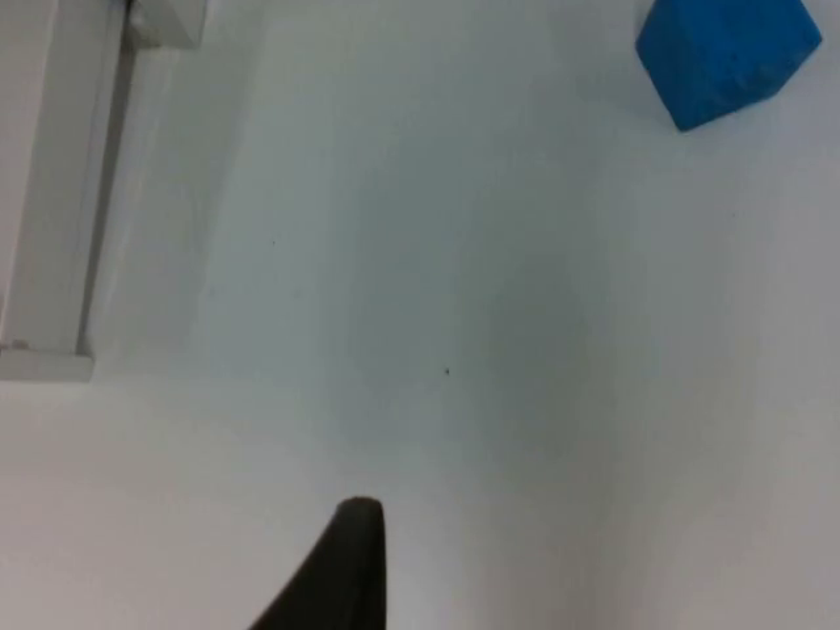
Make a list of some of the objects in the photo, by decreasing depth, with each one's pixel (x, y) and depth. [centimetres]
- blue cube: [708, 61]; 32.8 cm
- white metal frame: [41, 323]; 32.0 cm

